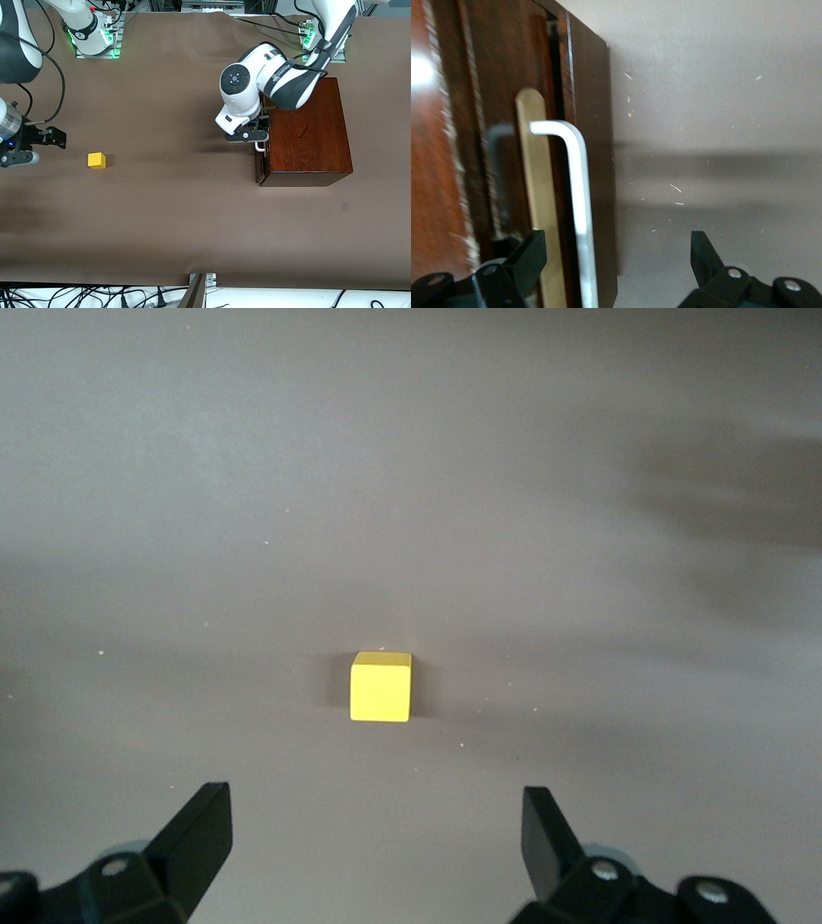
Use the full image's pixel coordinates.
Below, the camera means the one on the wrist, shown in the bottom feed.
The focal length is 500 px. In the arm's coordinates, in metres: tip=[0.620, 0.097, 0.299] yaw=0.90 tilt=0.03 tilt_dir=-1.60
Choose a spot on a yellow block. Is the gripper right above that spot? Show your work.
Yellow block: at (381, 688)
Where the gripper would land: (406, 640)
Gap right in the picture ≈ -0.020 m
Gap up in the picture ≈ -0.033 m
Picture right, in the arm's axes = (cos(yaw), sin(yaw)) = (cos(0.90), sin(0.90)) = (0.622, 0.783)
Picture up, in the arm's axes = (-sin(yaw), cos(yaw)) = (-0.783, 0.622)
Move = gap right × picture right + gap up × picture up = -0.020 × (0.622, 0.783) + (-0.033) × (-0.783, 0.622) = (0.013, -0.036) m
New position = tip + move = (0.620, 0.097) + (0.013, -0.036) = (0.633, 0.061) m
Distance to move = √(0.013² + (-0.036)²) = 0.038 m
Lined up (within 0.02 m)? 0.038 ≥ 0.02, so no
